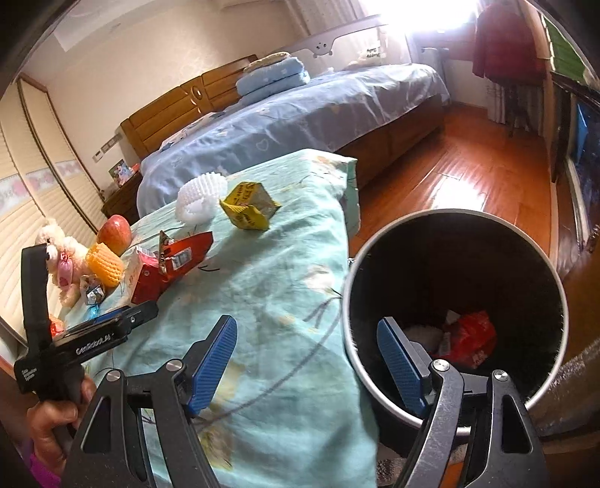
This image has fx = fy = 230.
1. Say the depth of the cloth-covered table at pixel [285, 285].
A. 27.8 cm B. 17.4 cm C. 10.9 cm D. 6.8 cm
B
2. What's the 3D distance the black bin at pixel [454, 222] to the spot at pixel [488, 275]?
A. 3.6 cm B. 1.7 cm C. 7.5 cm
C
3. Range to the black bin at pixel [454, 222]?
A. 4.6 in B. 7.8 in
B
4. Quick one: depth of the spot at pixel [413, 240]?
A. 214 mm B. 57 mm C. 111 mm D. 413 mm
A
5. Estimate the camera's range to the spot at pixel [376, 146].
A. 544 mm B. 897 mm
B
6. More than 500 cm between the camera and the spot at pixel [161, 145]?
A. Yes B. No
B
